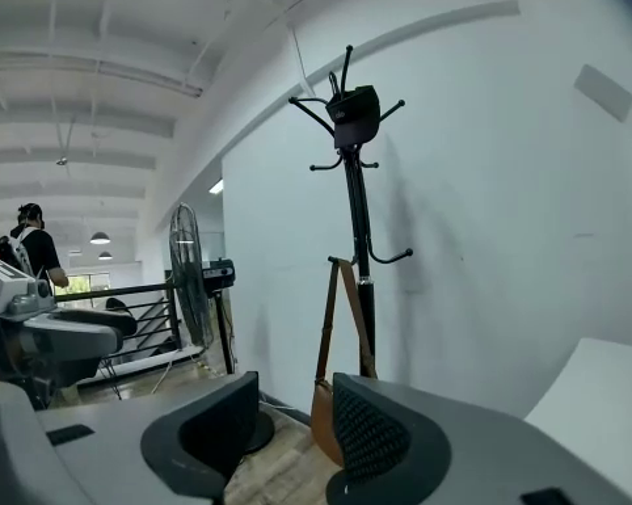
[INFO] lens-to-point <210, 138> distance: 188.5 centimetres.
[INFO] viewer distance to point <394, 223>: 82.9 centimetres.
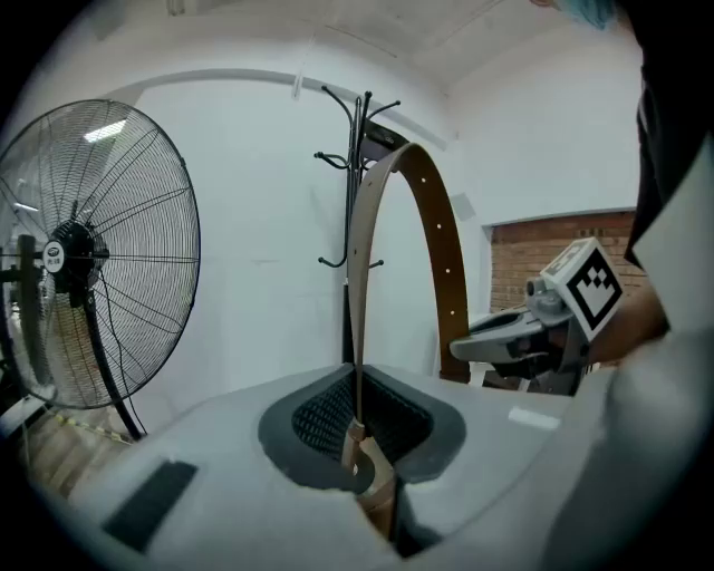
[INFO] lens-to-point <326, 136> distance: 76.5 centimetres.
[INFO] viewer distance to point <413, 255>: 103.5 centimetres.
